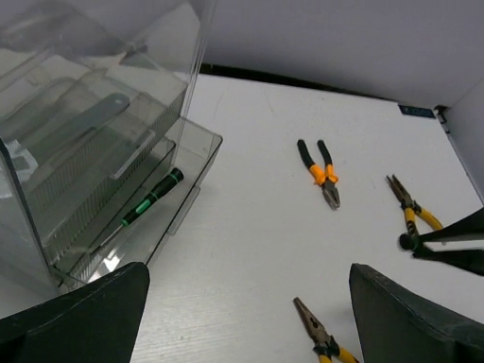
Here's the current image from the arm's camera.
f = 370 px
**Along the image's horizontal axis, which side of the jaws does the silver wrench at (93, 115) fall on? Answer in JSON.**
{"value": "left"}

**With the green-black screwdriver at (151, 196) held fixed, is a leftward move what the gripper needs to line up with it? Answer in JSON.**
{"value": true}

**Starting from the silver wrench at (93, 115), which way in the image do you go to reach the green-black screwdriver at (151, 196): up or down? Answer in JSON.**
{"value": "down"}

